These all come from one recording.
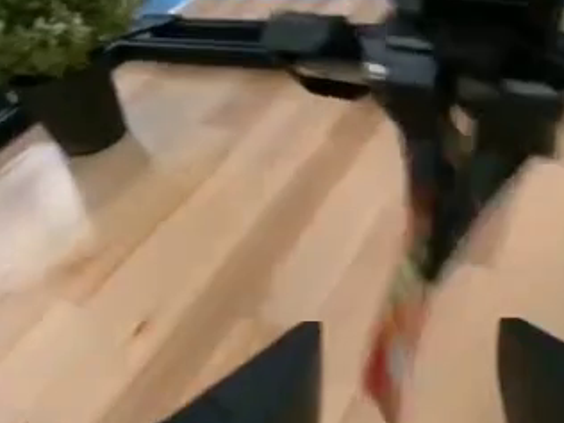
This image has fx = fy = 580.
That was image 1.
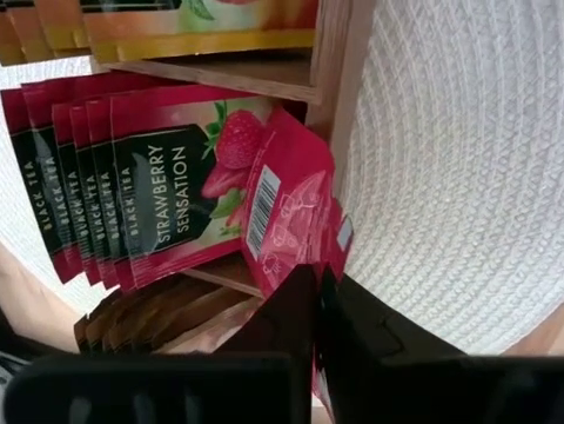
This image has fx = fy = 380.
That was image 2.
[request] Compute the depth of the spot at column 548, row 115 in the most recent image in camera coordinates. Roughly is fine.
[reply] 12 cm
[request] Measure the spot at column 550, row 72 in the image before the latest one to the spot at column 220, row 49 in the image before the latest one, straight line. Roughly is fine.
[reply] 48 cm
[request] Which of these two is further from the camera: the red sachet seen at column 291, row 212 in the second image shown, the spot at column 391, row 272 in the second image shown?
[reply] The spot at column 391, row 272 in the second image shown
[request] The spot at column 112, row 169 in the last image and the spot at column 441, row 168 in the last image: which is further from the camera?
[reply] The spot at column 441, row 168 in the last image
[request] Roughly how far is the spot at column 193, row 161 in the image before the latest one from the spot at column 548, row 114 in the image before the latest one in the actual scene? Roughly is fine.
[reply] 35 cm
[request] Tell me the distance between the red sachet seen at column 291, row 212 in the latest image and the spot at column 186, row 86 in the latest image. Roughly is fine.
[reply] 4 cm
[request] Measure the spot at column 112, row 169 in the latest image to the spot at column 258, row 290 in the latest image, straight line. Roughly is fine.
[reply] 7 cm
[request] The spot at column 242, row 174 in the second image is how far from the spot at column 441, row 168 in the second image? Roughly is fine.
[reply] 8 cm
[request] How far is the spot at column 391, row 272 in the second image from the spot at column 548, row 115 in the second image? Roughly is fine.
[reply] 9 cm
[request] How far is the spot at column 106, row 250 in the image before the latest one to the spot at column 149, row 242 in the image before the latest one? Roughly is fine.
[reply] 3 cm
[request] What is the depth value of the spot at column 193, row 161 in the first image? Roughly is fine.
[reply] 51 cm
